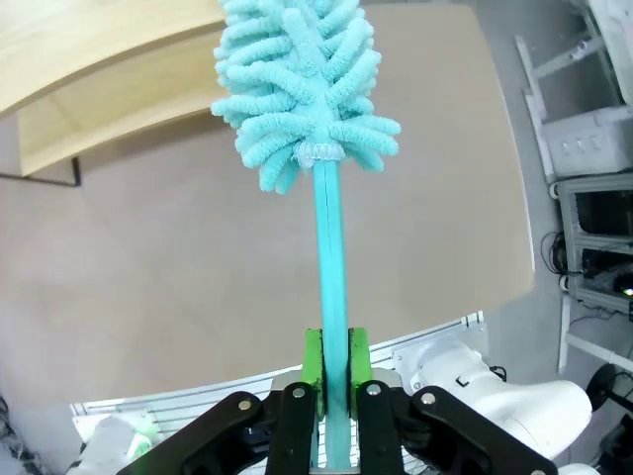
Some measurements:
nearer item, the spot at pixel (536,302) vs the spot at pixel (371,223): spot at pixel (371,223)
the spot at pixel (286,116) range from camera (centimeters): 11.8
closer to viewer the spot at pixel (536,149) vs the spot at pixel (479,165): spot at pixel (479,165)
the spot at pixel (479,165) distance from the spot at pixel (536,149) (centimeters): 128.0
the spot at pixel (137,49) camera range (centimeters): 20.6
